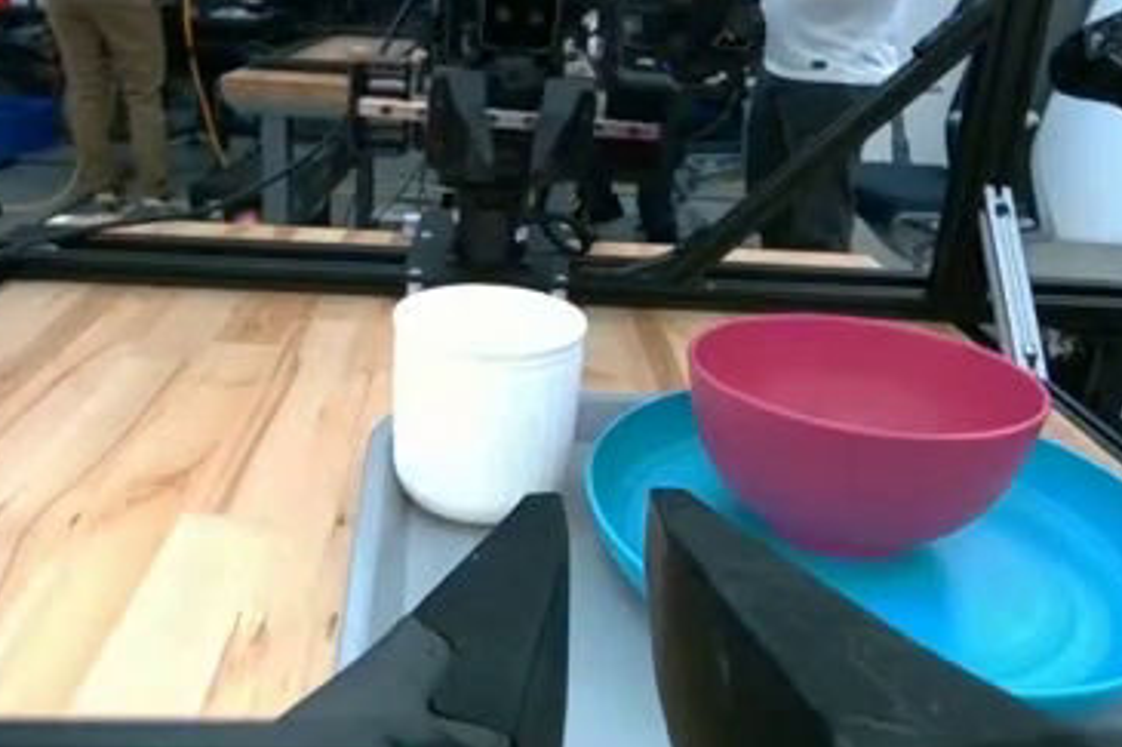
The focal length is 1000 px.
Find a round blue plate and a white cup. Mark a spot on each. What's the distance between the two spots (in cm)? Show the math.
Round blue plate: at (1062, 597), depth ≈ 41.1 cm
White cup: at (524, 364), depth ≈ 41.8 cm
Gap across the image ≈ 24.4 cm
Depth gap = 41.8 − 41.1 = 0.7 cm
Total distance = √(gap across the image² + depth gap²) = √(24.4² + 0.7²) = 24.4 cm
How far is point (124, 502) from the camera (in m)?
0.465
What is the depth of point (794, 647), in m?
0.070
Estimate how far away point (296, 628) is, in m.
0.385
